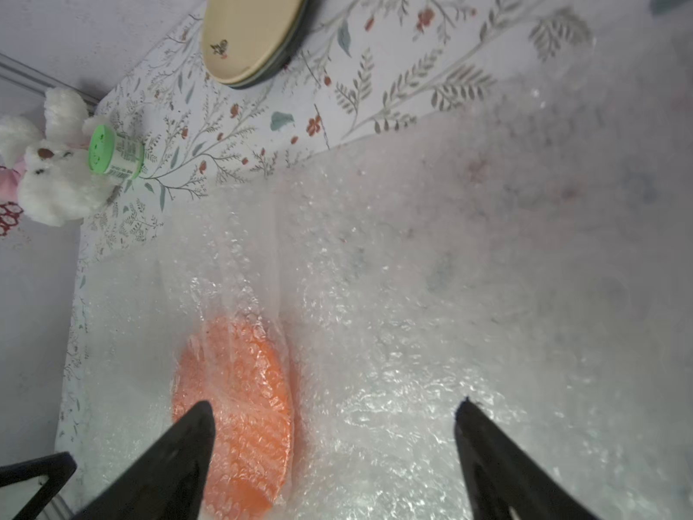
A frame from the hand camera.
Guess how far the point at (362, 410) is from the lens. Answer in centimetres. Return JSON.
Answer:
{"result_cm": 20.3}
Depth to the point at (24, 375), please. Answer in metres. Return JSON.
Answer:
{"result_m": 0.547}
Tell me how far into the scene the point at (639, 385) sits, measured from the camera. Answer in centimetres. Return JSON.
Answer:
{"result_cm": 13.4}
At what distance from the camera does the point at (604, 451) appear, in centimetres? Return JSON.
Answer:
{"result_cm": 13.8}
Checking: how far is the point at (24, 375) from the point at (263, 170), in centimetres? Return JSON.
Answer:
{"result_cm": 68.3}
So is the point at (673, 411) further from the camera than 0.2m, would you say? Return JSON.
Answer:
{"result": false}
